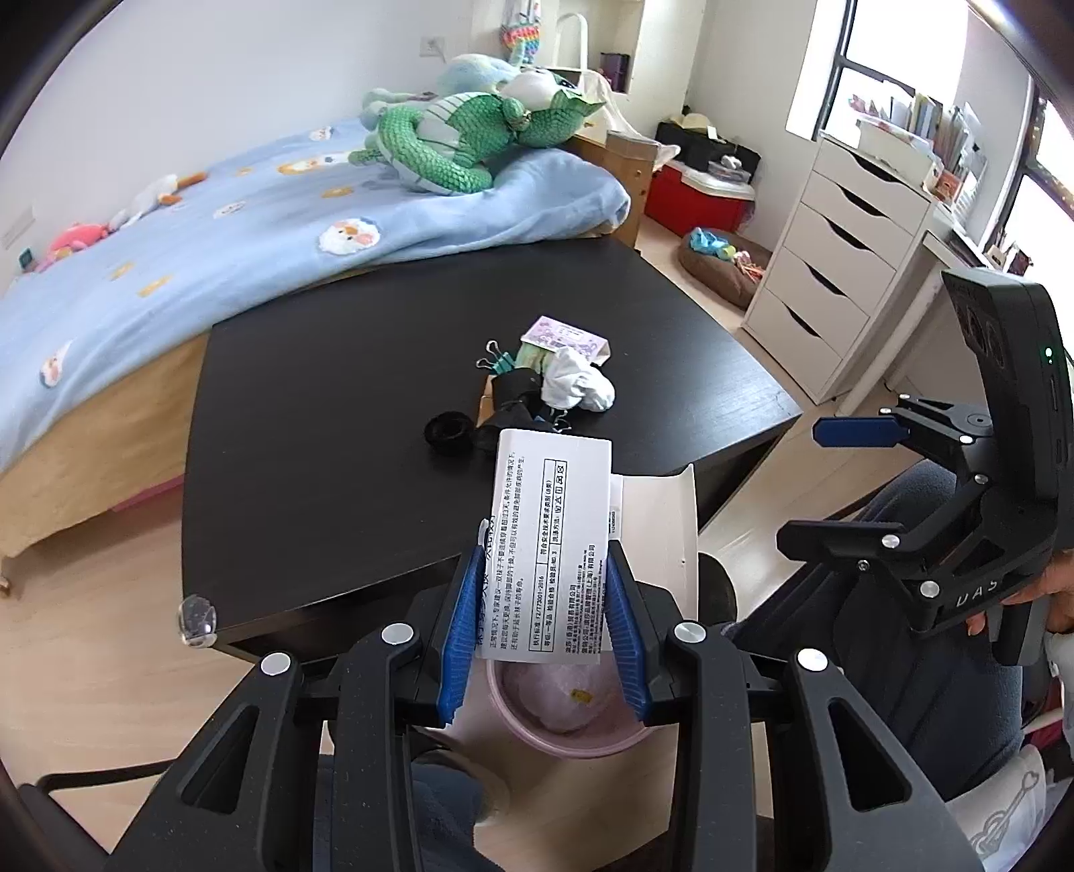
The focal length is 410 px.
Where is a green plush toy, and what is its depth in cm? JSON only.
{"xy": [464, 135], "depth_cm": 47.7}
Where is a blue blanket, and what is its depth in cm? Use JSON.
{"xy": [235, 227], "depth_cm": 51.1}
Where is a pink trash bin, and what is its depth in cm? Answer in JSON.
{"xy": [564, 711], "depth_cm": 49.2}
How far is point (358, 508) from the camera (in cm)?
26.9
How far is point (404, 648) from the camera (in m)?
0.07
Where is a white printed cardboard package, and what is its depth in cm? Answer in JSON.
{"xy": [553, 536], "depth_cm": 11.0}
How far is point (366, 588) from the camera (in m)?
0.24
